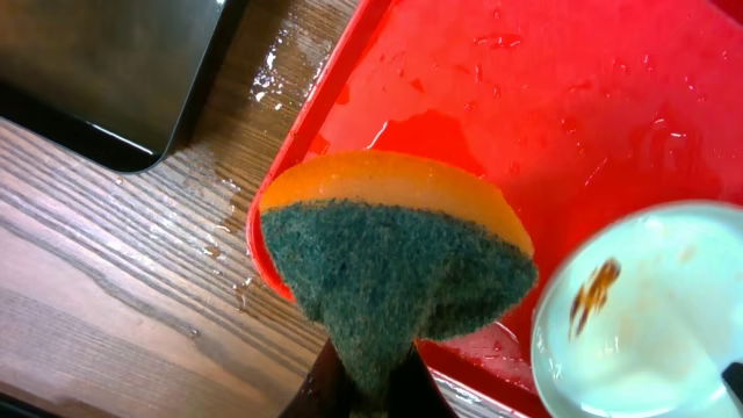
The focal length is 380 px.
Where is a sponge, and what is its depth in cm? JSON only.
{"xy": [398, 243], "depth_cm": 7.1}
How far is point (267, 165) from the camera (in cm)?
24.1
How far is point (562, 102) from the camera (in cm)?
23.5
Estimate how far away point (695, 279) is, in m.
0.26
